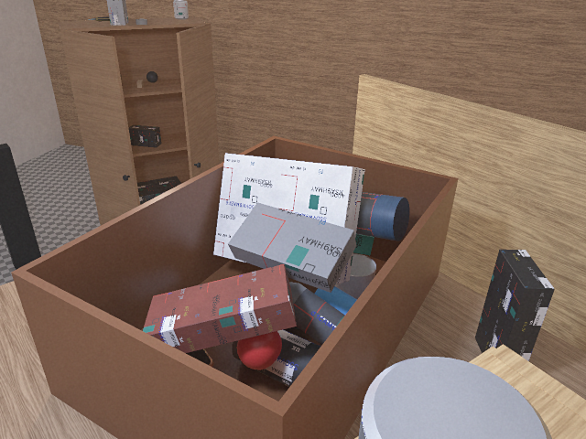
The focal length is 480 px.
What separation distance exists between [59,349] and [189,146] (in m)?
1.70

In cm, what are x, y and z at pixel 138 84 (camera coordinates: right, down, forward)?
(-75.4, -66.0, 235.1)

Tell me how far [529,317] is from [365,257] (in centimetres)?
30.4

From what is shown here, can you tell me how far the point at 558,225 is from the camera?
1.04 metres

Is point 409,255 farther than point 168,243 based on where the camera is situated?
No

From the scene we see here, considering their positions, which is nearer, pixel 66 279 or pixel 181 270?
pixel 66 279

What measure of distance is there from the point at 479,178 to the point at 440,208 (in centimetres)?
40.8

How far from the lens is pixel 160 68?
2474mm

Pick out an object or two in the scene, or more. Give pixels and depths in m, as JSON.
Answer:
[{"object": "box", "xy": [222, 310], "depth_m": 0.617}]

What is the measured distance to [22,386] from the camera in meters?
0.72

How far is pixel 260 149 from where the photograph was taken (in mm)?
997

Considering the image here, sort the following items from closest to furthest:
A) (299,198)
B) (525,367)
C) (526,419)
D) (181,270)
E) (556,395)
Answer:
(526,419)
(556,395)
(525,367)
(299,198)
(181,270)

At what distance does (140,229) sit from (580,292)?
0.92 metres

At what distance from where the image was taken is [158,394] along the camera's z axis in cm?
53.0

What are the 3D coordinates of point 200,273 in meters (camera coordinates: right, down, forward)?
(-0.180, 0.104, 0.931)

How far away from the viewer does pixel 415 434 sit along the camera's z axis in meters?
0.18

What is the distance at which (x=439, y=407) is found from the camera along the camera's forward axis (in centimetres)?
19.5

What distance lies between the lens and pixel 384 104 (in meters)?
1.31
